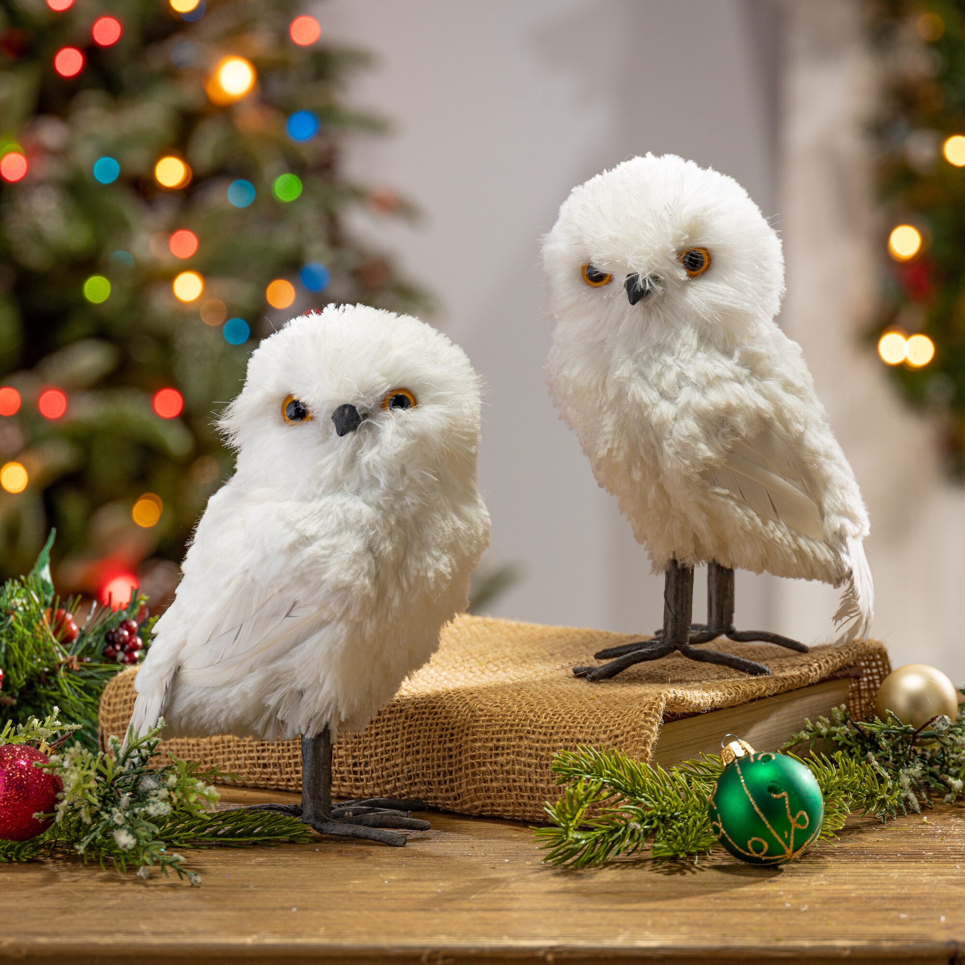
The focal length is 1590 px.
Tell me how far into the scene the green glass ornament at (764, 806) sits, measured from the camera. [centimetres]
approximately 74.5 centimetres

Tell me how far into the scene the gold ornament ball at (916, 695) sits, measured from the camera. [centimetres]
approximately 89.1 centimetres

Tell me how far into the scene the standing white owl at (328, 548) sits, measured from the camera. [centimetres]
approximately 77.2 centimetres

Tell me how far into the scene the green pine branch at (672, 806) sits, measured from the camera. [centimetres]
approximately 77.4 centimetres

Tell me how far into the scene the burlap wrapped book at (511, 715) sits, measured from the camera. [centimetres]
approximately 85.1 centimetres

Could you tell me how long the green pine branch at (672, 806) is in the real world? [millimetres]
approximately 177 millimetres

